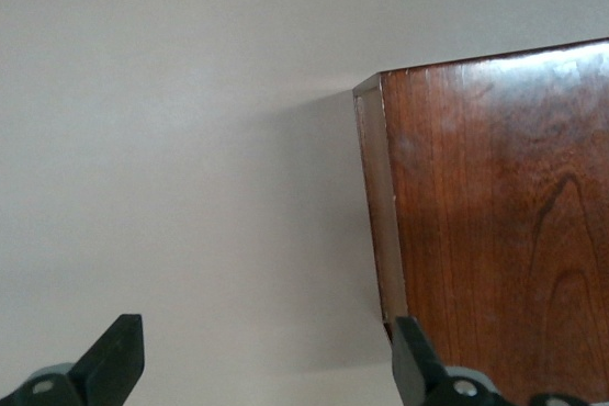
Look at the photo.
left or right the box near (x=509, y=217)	Right.
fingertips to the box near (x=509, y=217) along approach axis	221mm.
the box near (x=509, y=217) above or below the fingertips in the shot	Above.
